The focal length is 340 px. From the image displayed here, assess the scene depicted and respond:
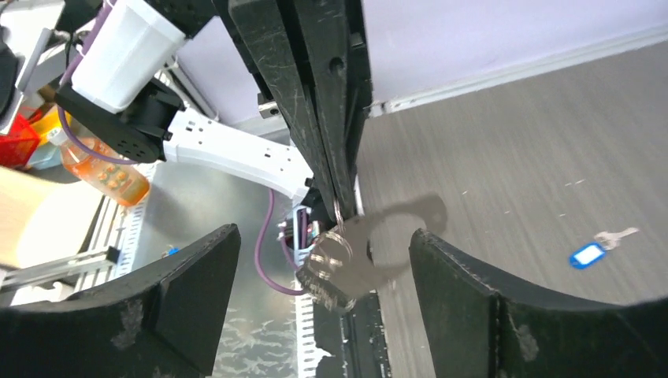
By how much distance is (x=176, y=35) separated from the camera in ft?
0.93

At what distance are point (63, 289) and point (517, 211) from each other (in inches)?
33.11

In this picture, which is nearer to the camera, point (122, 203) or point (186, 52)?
point (186, 52)

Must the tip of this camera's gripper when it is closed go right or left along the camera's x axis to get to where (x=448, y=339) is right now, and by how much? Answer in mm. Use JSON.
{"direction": "right", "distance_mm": 39}

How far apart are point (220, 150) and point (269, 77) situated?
286mm

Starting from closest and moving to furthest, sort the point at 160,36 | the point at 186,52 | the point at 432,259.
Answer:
1. the point at 432,259
2. the point at 160,36
3. the point at 186,52

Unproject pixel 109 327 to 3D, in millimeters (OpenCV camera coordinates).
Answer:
(-41, 25, 62)

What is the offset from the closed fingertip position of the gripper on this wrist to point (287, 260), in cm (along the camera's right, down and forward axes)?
(-6.9, 9.5, 42.7)

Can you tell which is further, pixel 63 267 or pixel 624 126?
pixel 63 267

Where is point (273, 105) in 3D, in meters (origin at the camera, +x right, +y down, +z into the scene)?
(-0.037, -0.059, 0.227)

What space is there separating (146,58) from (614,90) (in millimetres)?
714

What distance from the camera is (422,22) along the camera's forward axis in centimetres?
63.1

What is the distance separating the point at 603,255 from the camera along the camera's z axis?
0.45 meters

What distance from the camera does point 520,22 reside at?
2.121 ft

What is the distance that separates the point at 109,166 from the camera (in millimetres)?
657

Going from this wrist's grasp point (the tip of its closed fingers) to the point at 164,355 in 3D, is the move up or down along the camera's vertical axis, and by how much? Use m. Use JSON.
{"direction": "down", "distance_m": 0.022}

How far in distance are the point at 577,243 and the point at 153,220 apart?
753 millimetres

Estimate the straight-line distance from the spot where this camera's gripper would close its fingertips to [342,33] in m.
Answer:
0.10

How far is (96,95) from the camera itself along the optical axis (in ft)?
1.17

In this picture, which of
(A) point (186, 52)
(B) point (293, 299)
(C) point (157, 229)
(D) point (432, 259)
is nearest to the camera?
(D) point (432, 259)

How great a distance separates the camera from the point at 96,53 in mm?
319

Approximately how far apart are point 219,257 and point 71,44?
43.8cm

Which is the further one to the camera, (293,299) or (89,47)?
(293,299)

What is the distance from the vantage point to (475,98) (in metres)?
0.65

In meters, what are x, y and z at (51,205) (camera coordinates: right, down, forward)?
(-1.151, 0.052, 1.392)

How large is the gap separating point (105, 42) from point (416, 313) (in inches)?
18.84

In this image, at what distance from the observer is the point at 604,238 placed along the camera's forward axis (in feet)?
1.51
